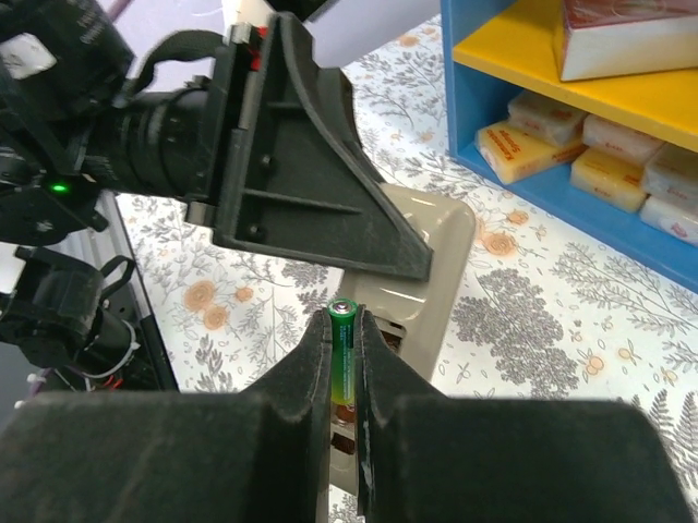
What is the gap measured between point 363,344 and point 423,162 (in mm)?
446

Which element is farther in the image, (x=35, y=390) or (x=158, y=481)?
(x=35, y=390)

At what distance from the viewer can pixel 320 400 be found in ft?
0.25

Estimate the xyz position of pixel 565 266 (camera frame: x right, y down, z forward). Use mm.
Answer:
(204, 0, 402)

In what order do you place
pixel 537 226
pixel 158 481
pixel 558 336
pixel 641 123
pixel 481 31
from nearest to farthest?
pixel 158 481, pixel 641 123, pixel 558 336, pixel 481 31, pixel 537 226

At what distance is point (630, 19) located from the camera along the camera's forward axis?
0.29 meters

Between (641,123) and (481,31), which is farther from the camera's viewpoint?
(481,31)

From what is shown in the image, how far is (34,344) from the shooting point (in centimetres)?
35.3

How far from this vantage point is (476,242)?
1.442ft

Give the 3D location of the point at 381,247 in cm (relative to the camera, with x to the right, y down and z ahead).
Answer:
(1.2, -0.7, 16.6)

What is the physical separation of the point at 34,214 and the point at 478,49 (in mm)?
367

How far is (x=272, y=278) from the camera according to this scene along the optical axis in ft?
1.56

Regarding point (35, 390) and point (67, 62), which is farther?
point (35, 390)

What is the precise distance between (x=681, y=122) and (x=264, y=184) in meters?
0.29

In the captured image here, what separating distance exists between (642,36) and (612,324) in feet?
0.72

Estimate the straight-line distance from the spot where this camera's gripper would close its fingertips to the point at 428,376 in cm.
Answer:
4.8

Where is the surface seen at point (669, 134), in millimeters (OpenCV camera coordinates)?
(220, -91, 291)

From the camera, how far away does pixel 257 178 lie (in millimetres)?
177

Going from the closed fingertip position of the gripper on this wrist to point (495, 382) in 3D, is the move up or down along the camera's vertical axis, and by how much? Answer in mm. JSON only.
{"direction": "down", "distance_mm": 79}

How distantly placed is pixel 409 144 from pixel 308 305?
0.822 feet

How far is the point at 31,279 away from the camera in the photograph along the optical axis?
1.136 ft

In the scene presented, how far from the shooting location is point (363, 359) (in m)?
0.10

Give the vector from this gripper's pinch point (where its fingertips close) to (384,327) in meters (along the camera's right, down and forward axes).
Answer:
(0.015, 0.005, 0.022)

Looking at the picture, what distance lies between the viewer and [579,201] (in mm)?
425

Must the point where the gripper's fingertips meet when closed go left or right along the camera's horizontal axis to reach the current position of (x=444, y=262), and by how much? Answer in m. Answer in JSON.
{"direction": "right", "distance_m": 0.039}

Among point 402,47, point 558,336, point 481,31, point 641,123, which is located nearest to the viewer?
point 641,123

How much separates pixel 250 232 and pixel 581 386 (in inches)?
11.85
